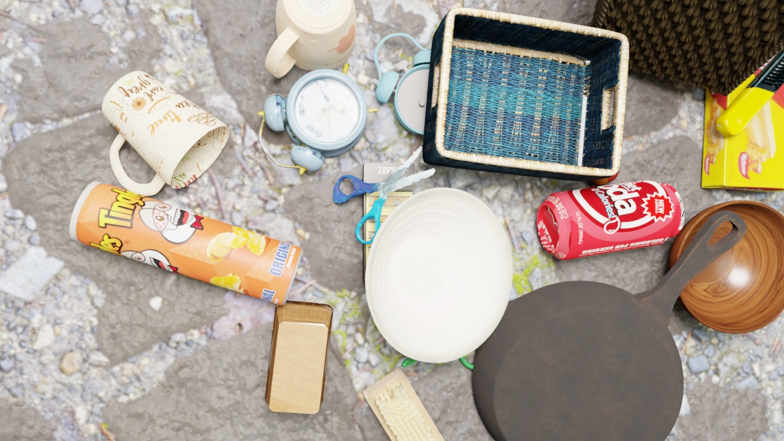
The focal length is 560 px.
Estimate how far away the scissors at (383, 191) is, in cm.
57.6
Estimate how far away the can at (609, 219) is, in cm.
62.2
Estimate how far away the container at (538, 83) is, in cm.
56.5
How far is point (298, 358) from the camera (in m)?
0.548
